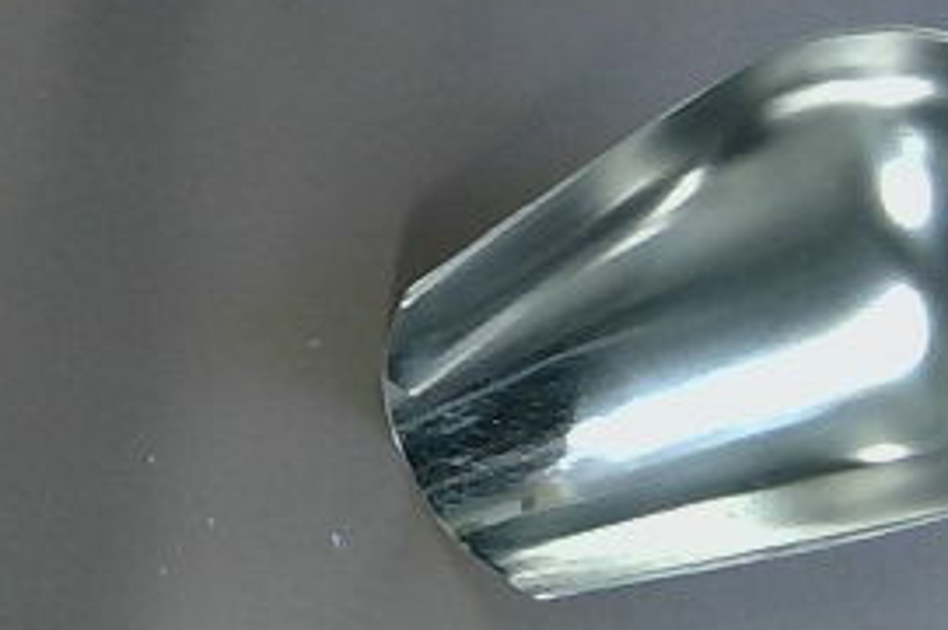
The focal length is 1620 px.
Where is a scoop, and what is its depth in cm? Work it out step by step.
Location: (767, 320)
Endpoints: (832, 35), (939, 517)
Span in pixels = √((939 - 832)² + (517 - 35)²) = 494 px
True span ≈ 10.3 cm
Depth = focal length · true span / span in pixels = 1620 · 10.3 / 494 = 33.8 cm
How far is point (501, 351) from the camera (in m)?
0.346
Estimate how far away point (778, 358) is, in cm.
33.9
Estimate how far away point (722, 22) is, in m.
0.361
